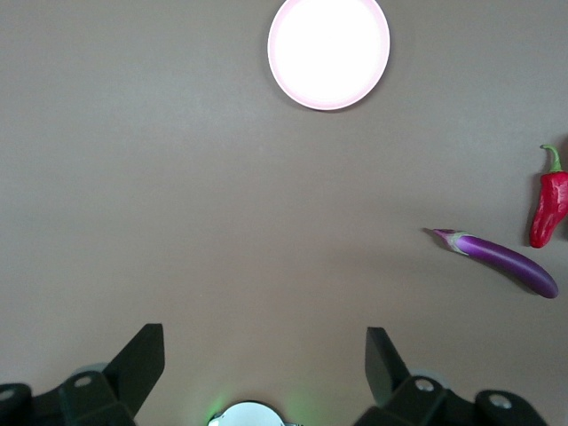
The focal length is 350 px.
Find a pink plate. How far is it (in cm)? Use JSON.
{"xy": [328, 44], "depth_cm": 57.2}
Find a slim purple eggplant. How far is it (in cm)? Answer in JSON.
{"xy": [484, 250], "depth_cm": 58.7}
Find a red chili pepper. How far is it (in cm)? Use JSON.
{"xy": [553, 204], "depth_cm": 57.1}
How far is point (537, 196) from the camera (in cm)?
60.4
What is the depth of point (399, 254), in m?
0.641
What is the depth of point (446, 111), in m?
0.586
